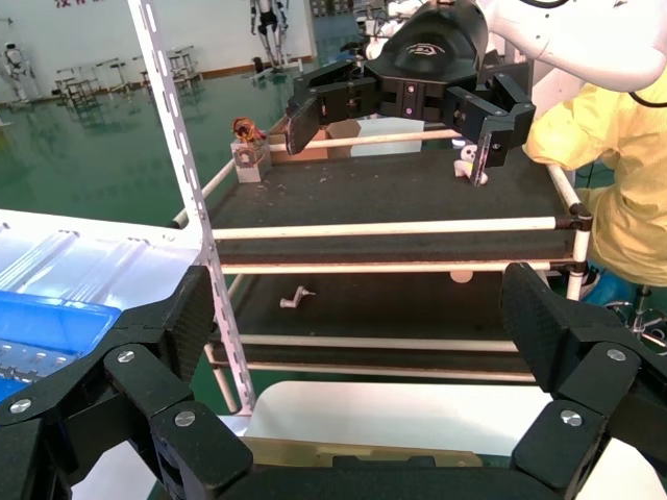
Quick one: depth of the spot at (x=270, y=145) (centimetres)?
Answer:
Depth: 177.9 centimetres.
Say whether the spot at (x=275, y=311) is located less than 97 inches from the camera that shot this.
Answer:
yes
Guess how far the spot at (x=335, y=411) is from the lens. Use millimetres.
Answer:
Roughly 762 millimetres.
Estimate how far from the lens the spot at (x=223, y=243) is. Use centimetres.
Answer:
Looks like 126.5 centimetres.
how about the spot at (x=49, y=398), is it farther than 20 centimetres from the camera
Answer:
no
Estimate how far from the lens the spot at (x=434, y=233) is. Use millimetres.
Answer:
Roughly 1165 millimetres.
